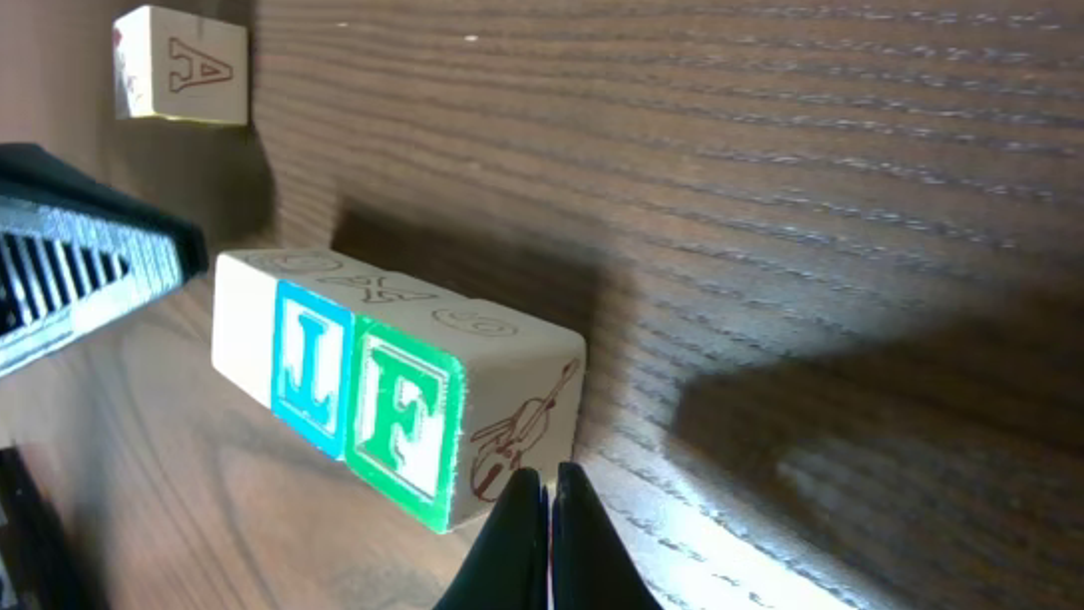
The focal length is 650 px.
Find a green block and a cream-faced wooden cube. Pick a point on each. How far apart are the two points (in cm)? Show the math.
Green block: pixel (407, 395), depth ≈ 10.4 cm
Cream-faced wooden cube: pixel (180, 50), depth ≈ 18.5 cm
Offset in the image plane ≈ 11.8 cm
Depth offset = 18.5 - 10.4 = 8.1 cm
Total distance = sqrt(offset in the image plane^2 + depth offset^2) = sqrt(11.8^2 + 8.1^2) = 14.3 cm
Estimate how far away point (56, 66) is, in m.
0.355
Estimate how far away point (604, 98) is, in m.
0.113
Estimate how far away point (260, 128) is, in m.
0.198
